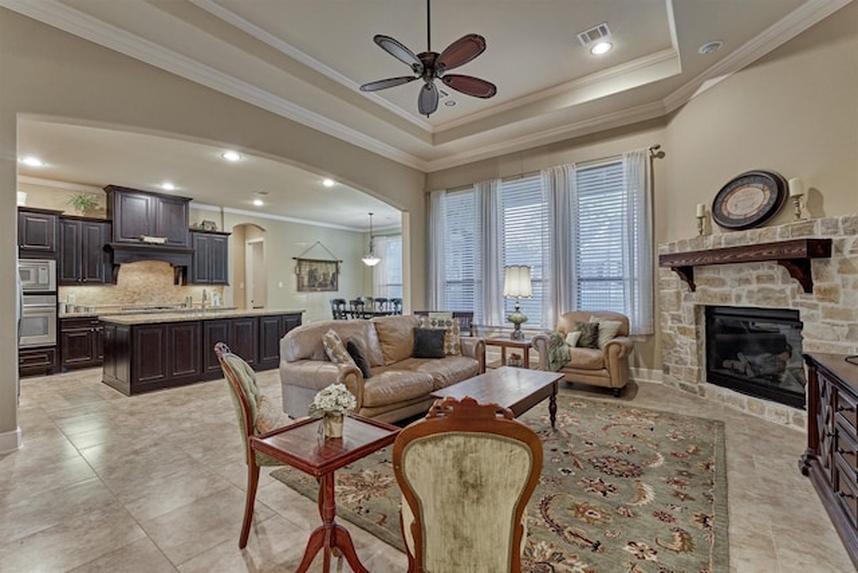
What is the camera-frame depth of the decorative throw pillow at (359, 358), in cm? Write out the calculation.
Opposite edges: (348, 338), (370, 376)
True size across the line of sight ≈ 39.7 cm
Size in pixels = √((370 - 348)² + (376 - 338)²) = 44 px
Focal length ≈ 390 px
Depth = focal length · true size / size in pixels = 390 · 39.7 / 44 = 351.9 cm
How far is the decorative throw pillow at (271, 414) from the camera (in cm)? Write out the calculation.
Opposite edges: (263, 394), (263, 433)
True size across the line of sight ≈ 21.1 cm
Size in pixels = 433 - 394 = 39 px
Depth = focal length · true size / size in pixels = 390 · 21.1 / 39 = 211.0 cm
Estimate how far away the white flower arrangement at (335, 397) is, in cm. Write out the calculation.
Opposite edges: (309, 406), (357, 406)
True size across the line of sight ≈ 20.8 cm
Size in pixels = 357 - 309 = 48 px
Depth = focal length · true size / size in pixels = 390 · 20.8 / 48 = 169.0 cm
